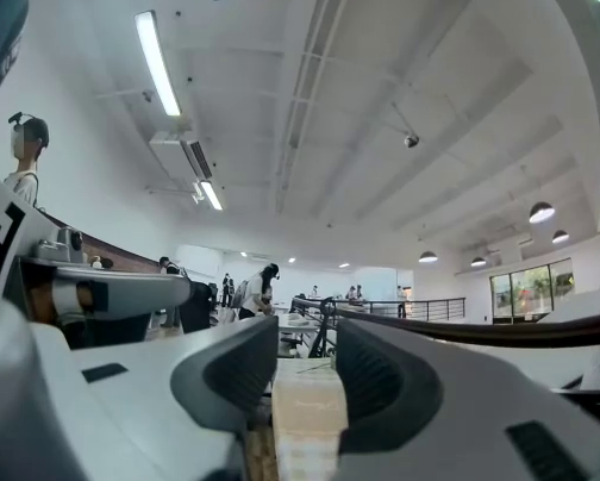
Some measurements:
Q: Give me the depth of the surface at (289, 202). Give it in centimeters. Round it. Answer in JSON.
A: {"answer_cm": 493}
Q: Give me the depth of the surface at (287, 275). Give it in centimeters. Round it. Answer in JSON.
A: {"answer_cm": 528}
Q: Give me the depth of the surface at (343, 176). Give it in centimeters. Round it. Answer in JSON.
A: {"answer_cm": 358}
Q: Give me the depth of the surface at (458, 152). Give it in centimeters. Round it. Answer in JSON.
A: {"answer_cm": 251}
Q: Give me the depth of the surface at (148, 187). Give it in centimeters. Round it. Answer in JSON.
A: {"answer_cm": 317}
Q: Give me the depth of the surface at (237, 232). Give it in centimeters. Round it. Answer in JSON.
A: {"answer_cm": 504}
